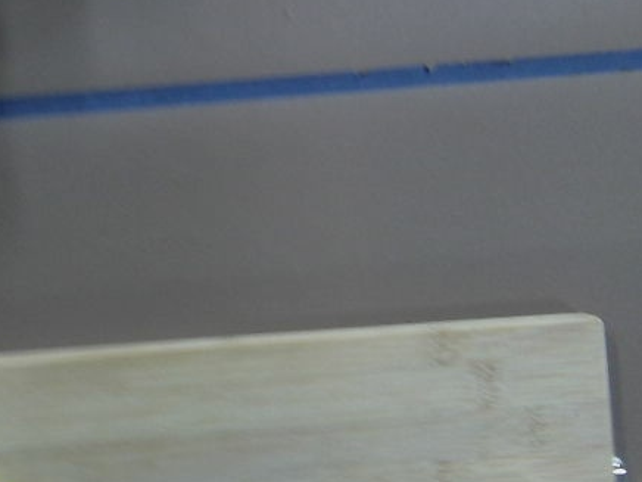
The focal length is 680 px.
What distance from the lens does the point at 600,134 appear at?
0.978 feet

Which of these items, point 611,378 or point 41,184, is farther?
point 611,378

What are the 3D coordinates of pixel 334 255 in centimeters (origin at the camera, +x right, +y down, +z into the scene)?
(0.6, 0.6, 28.8)

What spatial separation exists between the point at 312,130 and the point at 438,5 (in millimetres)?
76

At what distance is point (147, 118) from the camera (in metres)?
0.284

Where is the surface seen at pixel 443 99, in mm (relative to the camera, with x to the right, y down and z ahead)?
(52, -60, 293)

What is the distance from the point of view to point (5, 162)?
0.279 meters

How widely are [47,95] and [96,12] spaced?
0.041 meters

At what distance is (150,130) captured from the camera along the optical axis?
284 millimetres

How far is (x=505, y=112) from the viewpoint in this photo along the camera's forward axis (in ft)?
0.967

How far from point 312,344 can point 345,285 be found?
0.029 metres

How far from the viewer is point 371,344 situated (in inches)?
11.05

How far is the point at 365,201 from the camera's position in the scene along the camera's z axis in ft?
0.949

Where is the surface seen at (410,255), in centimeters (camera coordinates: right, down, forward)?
(3.7, 0.6, 29.1)

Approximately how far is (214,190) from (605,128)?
16.8cm

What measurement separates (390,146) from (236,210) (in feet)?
0.231

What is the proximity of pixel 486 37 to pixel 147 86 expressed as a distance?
14.6cm

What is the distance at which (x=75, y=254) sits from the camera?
0.915 feet

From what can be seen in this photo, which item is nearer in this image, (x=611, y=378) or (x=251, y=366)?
(x=251, y=366)

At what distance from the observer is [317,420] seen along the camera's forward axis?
279mm

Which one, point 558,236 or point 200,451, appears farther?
point 558,236
